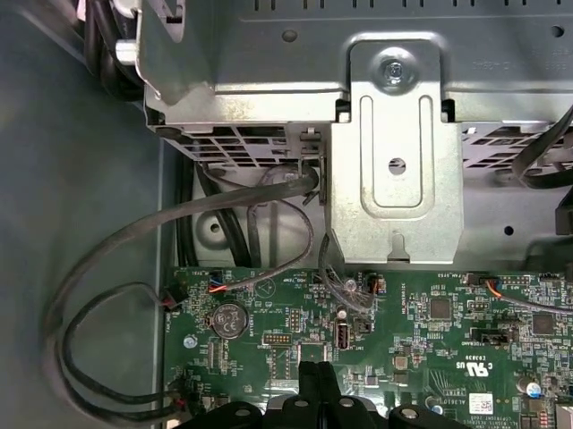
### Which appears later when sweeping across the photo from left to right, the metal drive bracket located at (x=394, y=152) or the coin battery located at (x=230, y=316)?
the metal drive bracket

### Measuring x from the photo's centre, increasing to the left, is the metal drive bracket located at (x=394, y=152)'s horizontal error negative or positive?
negative

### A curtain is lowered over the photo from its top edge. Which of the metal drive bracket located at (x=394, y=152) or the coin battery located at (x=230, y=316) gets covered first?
the metal drive bracket

